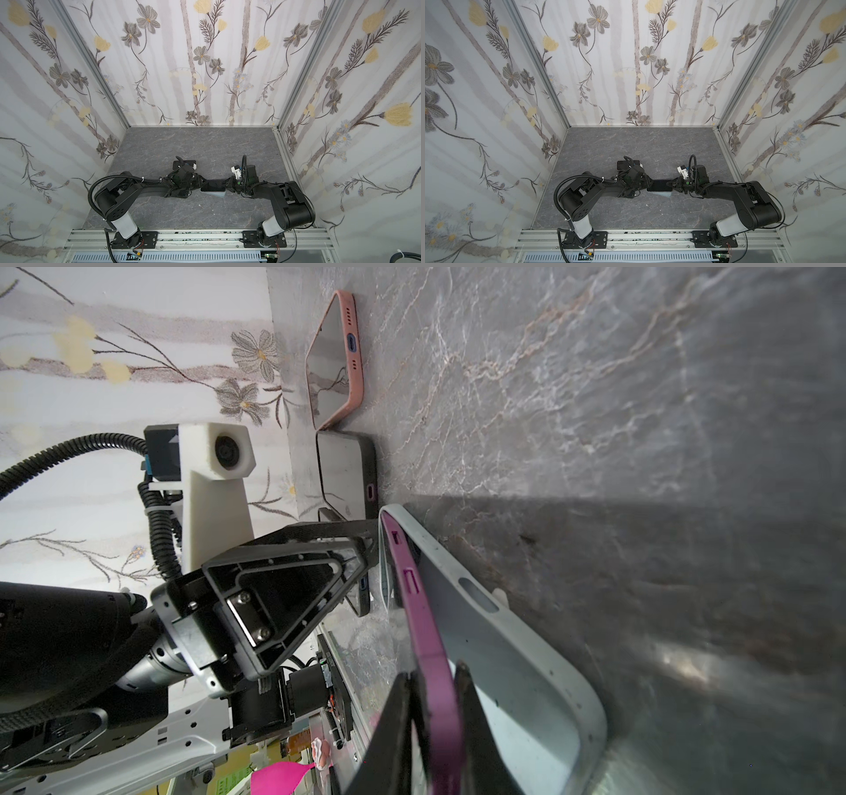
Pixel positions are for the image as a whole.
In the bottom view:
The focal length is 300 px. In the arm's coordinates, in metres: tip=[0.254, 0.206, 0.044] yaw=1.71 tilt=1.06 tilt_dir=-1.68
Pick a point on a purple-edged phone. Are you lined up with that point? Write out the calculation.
Purple-edged phone: at (425, 615)
Going straight down, the gripper lands at: (517, 649)
Offset right in the image ~ -0.002 m
Offset up in the image ~ 0.024 m
Image right, in the arm's axes = (cos(yaw), sin(yaw)) = (cos(1.71), sin(1.71)) = (-0.139, 0.990)
Image up, in the arm's axes = (-sin(yaw), cos(yaw)) = (-0.990, -0.139)
Move = offset right * image right + offset up * image up = -0.002 * (-0.139, 0.990) + 0.024 * (-0.990, -0.139) = (-0.023, -0.005) m
Target = tip + move = (0.254, 0.206) + (-0.023, -0.005) = (0.231, 0.201) m
Distance to move = sqrt((-0.023)**2 + (-0.005)**2) = 0.024 m
Lined up (within 0.02 m)? 0.024 >= 0.02, so no
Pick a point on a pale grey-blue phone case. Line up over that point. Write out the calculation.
Pale grey-blue phone case: at (527, 669)
Going straight down, the gripper lands at: (517, 649)
Offset right in the image ~ 0.015 m
Offset up in the image ~ 0.007 m (measured parallel to the ground, though from here the point appears below the landing spot)
Image right, in the arm's axes = (cos(yaw), sin(yaw)) = (cos(1.71), sin(1.71)) = (-0.139, 0.990)
Image up, in the arm's axes = (-sin(yaw), cos(yaw)) = (-0.990, -0.139)
Move = offset right * image right + offset up * image up = 0.015 * (-0.139, 0.990) + 0.007 * (-0.990, -0.139) = (-0.009, 0.014) m
Target = tip + move = (0.254, 0.206) + (-0.009, 0.014) = (0.245, 0.220) m
Distance to move = sqrt((-0.009)**2 + 0.014**2) = 0.017 m
Lined up to begin with (within 0.02 m)? 0.017 < 0.02, so yes
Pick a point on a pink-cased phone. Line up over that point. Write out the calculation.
Pink-cased phone: at (336, 358)
Going straight down, the gripper lands at: (517, 649)
Offset right in the image ~ -0.187 m
Offset up in the image ~ 0.128 m
Image right, in the arm's axes = (cos(yaw), sin(yaw)) = (cos(1.71), sin(1.71)) = (-0.139, 0.990)
Image up, in the arm's axes = (-sin(yaw), cos(yaw)) = (-0.990, -0.139)
Move = offset right * image right + offset up * image up = -0.187 * (-0.139, 0.990) + 0.128 * (-0.990, -0.139) = (-0.101, -0.203) m
Target = tip + move = (0.254, 0.206) + (-0.101, -0.203) = (0.153, 0.003) m
Distance to move = sqrt((-0.101)**2 + (-0.203)**2) = 0.227 m
Lined up to begin with (within 0.02 m)? 0.227 >= 0.02, so no
